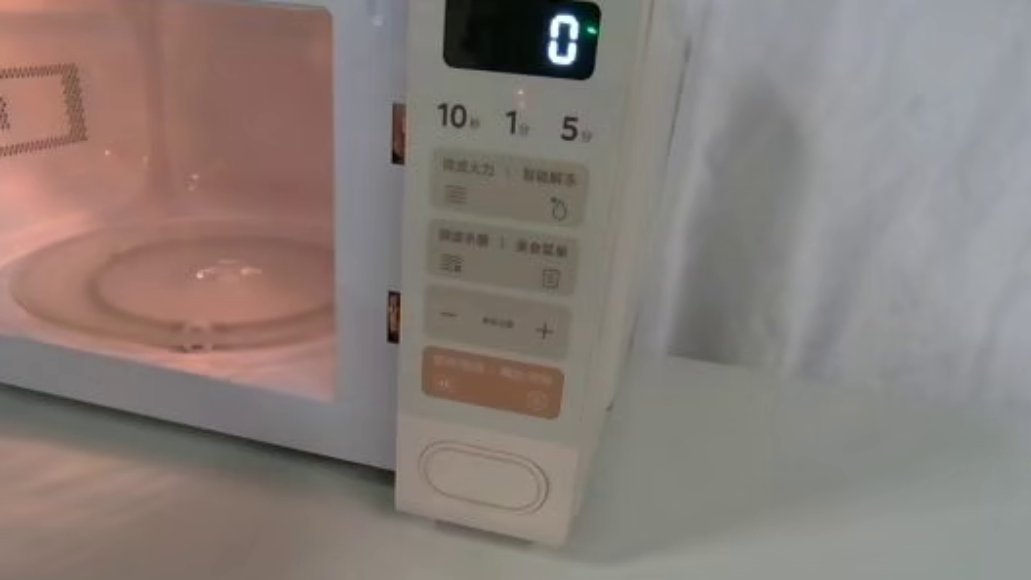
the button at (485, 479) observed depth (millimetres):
336
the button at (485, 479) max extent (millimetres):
57
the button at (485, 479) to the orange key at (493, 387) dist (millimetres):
46
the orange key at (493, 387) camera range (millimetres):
315
